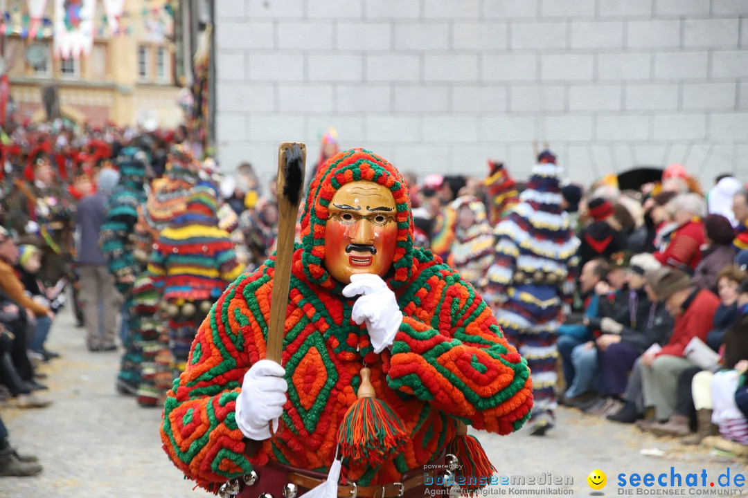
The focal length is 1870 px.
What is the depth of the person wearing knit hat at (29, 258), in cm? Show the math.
Edges: (29, 244), (29, 272)
Real size: about 32.2 cm
Size in the image = 272 - 244 = 28 px
Distance from the camera = focal length * real size / size in the image = 1870 * 32.2 / 28 = 2150.5 cm
